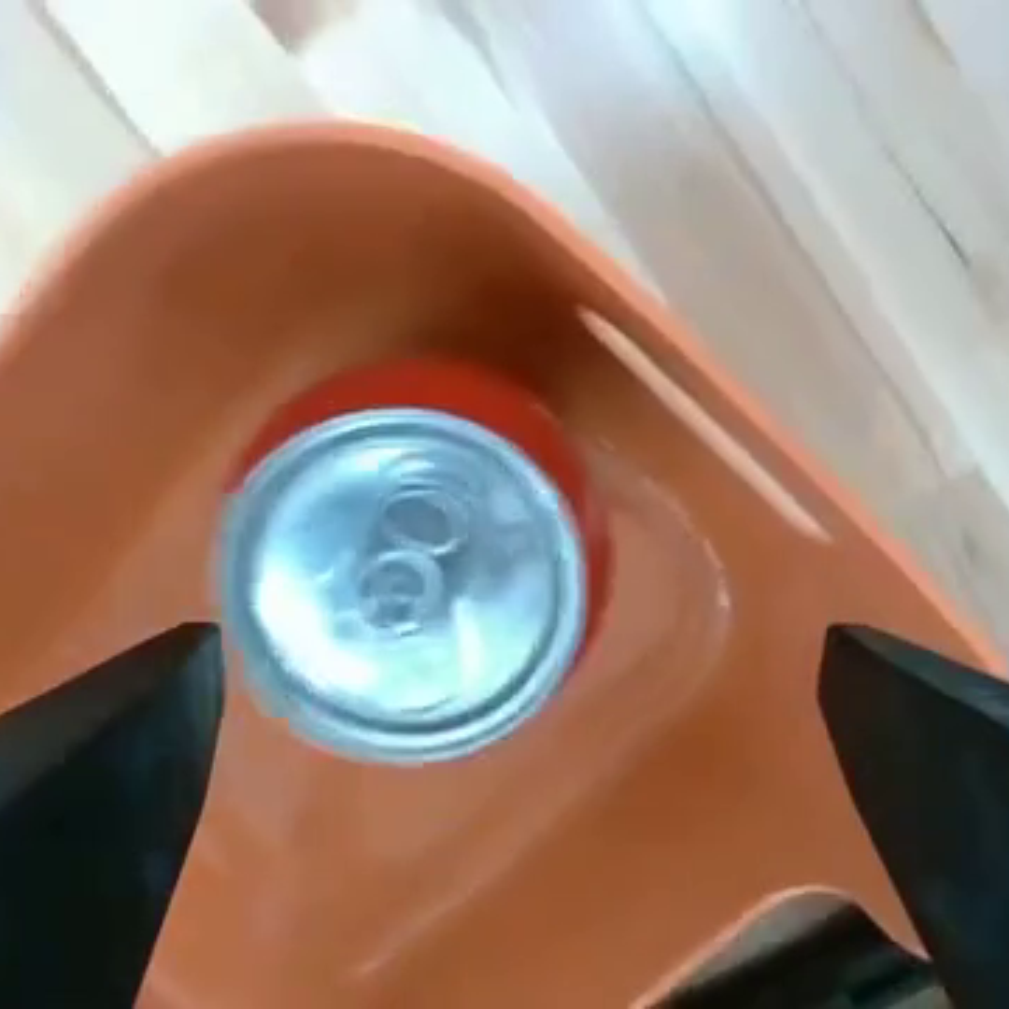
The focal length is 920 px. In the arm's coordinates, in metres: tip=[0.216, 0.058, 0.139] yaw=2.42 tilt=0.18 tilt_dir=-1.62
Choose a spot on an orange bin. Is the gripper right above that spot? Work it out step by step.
Orange bin: at (531, 873)
Where the gripper would land: (531, 605)
Offset right in the image ≈ 0.000 m
Offset up in the image ≈ -0.125 m
Image right, in the arm's axes = (cos(yaw), sin(yaw)) = (cos(2.42), sin(2.42)) = (-0.751, 0.661)
Image up, in the arm's axes = (-sin(yaw), cos(yaw)) = (-0.661, -0.751)
Move = offset right × image right + offset up × image up = 0.000 × (-0.751, 0.661) + (-0.125) × (-0.661, -0.751) = (0.083, 0.094) m
Goal = tip + move = (0.216, 0.058) + (0.083, 0.094) = (0.299, 0.152) m
Distance to move = √(0.083² + 0.094²) = 0.125 m
Lined up (within 0.02 m)? 0.125 ≥ 0.02, so no
